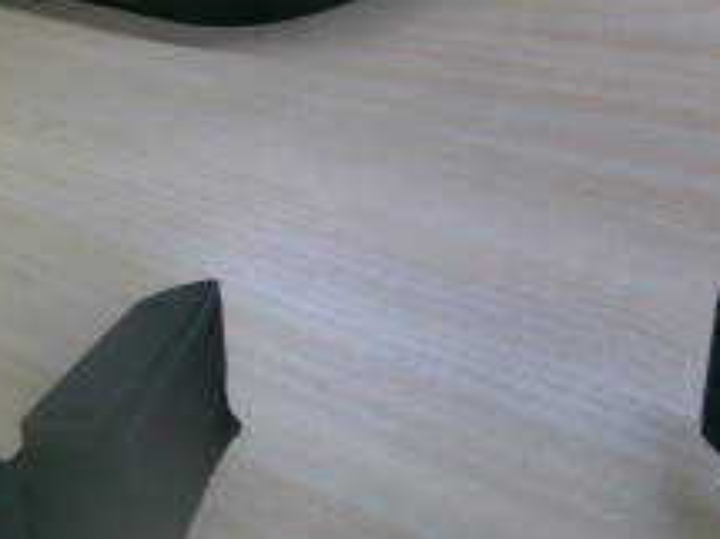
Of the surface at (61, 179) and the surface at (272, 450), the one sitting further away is the surface at (61, 179).
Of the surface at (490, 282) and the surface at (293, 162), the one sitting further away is the surface at (293, 162).
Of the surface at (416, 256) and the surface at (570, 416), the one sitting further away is the surface at (416, 256).
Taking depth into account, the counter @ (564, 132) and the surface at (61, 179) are 12.2 centimeters apart.
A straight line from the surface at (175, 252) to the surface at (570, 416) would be 9.3 centimeters long.
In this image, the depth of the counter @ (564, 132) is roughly 15.2 centimeters.
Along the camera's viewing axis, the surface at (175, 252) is 16.6 centimeters out.
